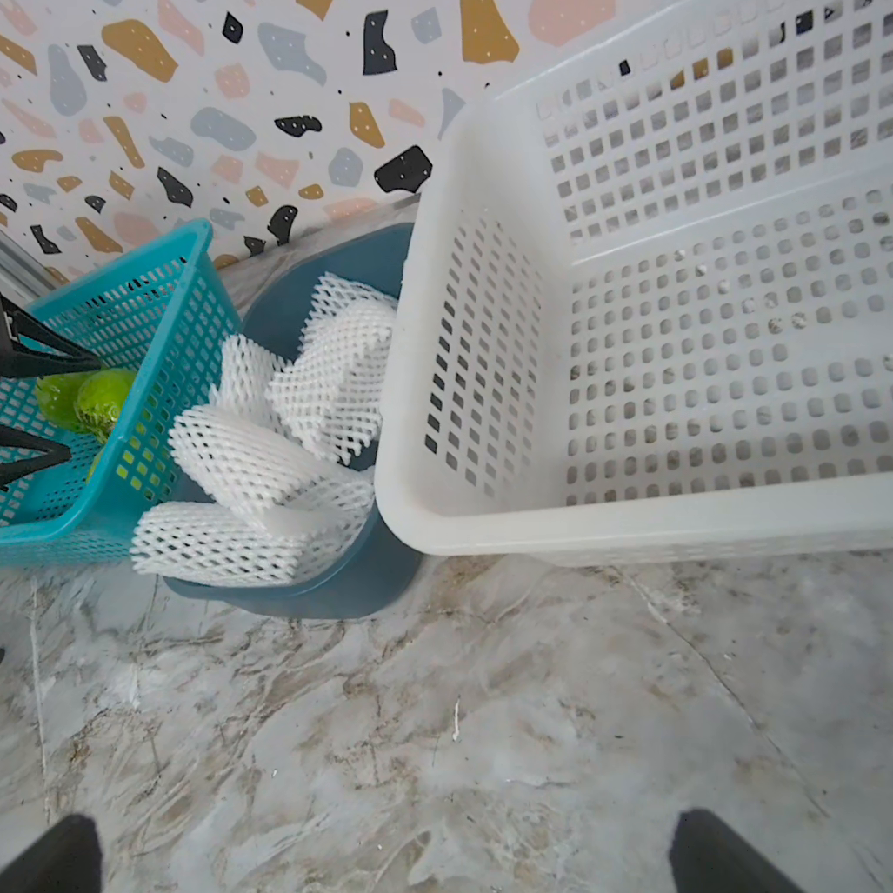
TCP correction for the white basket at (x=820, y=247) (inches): right by 8.2, then up by 2.7
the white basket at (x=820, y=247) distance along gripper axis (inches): 9.8
